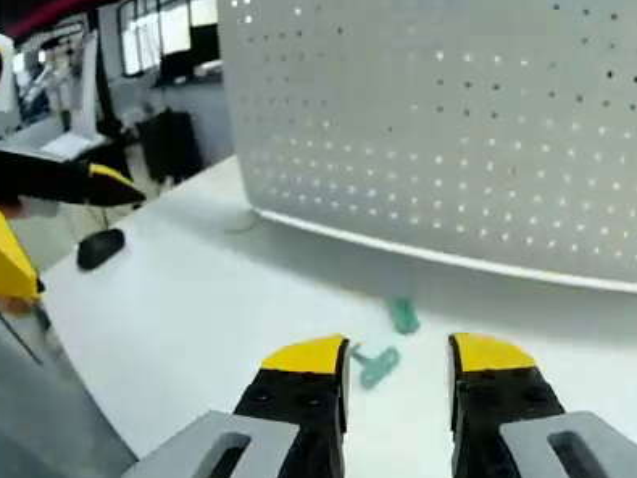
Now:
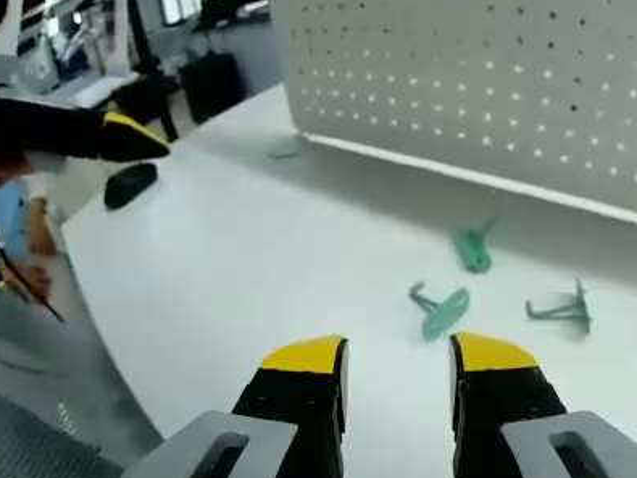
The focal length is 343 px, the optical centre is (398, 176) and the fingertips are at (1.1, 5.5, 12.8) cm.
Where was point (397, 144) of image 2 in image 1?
[338, 221]
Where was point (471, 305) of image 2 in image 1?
[402, 360]
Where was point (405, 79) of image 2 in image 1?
[344, 165]
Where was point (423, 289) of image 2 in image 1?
[360, 348]
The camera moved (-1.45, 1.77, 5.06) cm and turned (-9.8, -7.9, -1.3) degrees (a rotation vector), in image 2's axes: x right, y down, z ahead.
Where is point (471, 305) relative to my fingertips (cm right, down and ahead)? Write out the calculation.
Match in image 1: (402, 360)
Lens distortion: too large to triangulate
Depth: about 23.1 cm
Right of the camera: about 5.3 cm
Down from the camera: about 9.3 cm
Offset = (right, down, depth) - fingertips = (5.3, 9.3, 23.1) - (1.1, 5.5, 12.8) = (4.2, 3.8, 10.3) cm
Is that point where the fingertips would close? no
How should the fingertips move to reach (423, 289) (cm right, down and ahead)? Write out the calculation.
Match in image 1: (360, 348)
Lens distortion: too large to triangulate
Depth: about 24.7 cm
Right of the camera: about 1.9 cm
Down from the camera: about 8.5 cm
Offset = (right, down, depth) - fingertips = (1.9, 8.5, 24.7) - (1.1, 5.5, 12.8) = (0.8, 3.0, 11.9) cm
Is that point where the fingertips would close? no
